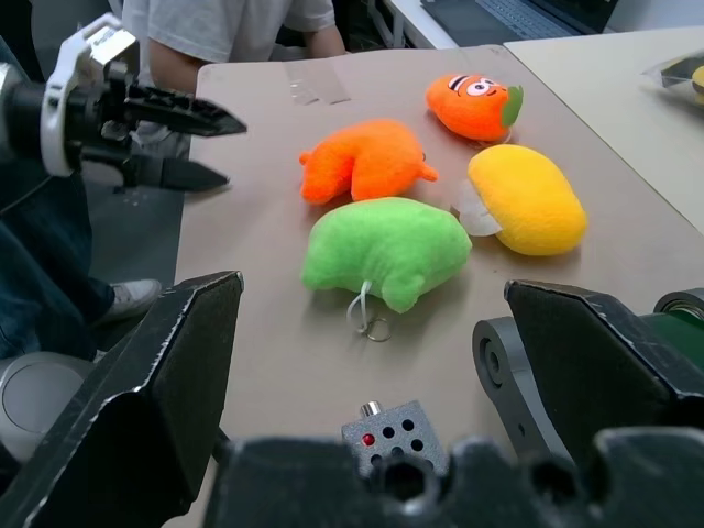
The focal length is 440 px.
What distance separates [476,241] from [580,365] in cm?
26.0

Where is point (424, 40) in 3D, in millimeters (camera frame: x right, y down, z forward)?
(165, -463, 906)

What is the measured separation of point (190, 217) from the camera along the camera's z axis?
0.343m

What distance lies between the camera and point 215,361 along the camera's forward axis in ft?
0.266

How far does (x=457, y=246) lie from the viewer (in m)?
0.265

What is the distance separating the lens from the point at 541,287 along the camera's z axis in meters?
0.086

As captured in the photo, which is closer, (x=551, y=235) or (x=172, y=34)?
(x=551, y=235)

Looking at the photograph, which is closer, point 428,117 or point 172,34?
point 428,117

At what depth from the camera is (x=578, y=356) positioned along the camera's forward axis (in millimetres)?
75

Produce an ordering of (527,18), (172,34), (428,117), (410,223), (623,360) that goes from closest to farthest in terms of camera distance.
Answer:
(623,360)
(410,223)
(428,117)
(172,34)
(527,18)

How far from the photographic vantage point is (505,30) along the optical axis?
87.8 centimetres

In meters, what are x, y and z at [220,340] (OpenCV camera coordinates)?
(-0.024, 0.015, 0.085)

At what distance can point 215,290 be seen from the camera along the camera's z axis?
8.2 centimetres

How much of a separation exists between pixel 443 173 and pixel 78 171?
28.4cm

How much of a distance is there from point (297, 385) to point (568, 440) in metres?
0.184

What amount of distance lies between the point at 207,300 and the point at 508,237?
26.4 cm

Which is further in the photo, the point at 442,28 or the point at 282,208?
the point at 442,28

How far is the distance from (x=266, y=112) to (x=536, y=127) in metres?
0.279

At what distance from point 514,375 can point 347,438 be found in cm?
8.0

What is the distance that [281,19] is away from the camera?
783mm

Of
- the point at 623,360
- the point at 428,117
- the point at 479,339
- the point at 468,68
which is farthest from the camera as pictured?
the point at 468,68

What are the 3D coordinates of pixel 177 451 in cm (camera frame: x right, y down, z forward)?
(-2.4, 2.8, 6.3)

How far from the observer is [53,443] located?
0.052 metres
